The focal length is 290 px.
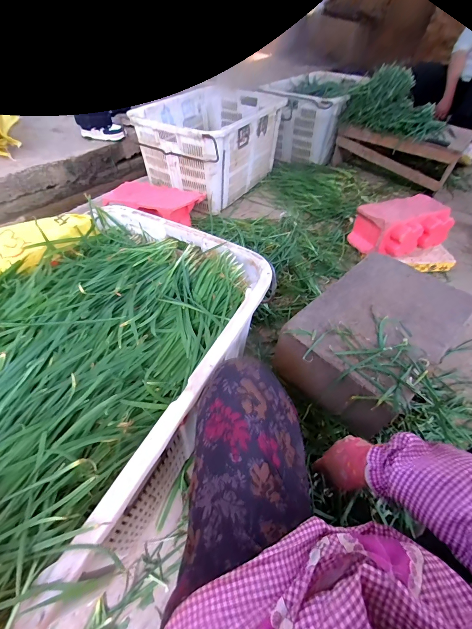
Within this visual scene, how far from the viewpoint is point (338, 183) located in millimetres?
1426

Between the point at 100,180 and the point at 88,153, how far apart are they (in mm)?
160

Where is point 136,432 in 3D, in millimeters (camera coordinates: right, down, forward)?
(-145, 171, 423)

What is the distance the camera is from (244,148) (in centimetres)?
125.6

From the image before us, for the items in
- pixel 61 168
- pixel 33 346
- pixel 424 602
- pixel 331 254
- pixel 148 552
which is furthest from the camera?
pixel 61 168

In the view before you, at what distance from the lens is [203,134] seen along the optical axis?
1046mm

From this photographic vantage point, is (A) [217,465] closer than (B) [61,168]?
Yes

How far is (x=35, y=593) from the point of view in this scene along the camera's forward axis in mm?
275

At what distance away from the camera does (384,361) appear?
62.2cm

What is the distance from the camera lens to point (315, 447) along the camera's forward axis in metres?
0.657

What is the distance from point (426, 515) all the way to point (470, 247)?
1326 mm

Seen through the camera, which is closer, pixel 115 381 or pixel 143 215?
pixel 115 381

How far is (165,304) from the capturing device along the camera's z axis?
548 millimetres

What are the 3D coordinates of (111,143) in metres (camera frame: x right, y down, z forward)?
(-0.679, -0.931, 1.589)

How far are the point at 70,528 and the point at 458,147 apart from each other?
5.779 feet

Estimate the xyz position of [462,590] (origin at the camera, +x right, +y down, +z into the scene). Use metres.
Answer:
(0.213, 0.260, 0.274)

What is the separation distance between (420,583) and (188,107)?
5.805ft

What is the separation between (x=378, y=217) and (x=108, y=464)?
1.079 meters

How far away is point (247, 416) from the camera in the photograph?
37.5 centimetres

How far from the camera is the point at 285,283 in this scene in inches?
40.77

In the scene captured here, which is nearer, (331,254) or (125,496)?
(125,496)

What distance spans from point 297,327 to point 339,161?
139.9 centimetres

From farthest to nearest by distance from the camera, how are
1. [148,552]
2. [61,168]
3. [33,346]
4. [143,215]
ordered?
[61,168] → [143,215] → [148,552] → [33,346]
